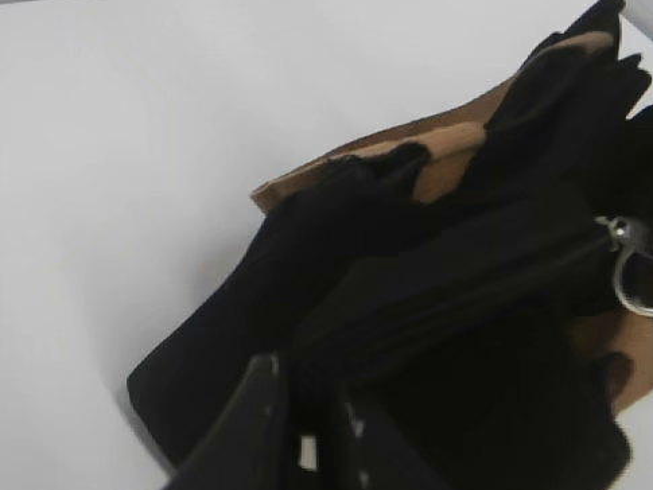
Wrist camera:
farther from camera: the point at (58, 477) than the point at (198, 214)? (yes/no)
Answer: No
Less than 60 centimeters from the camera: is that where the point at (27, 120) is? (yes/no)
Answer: Yes
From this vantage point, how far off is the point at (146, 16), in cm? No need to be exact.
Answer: 47 centimeters
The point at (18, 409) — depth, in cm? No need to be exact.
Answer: 29 centimeters
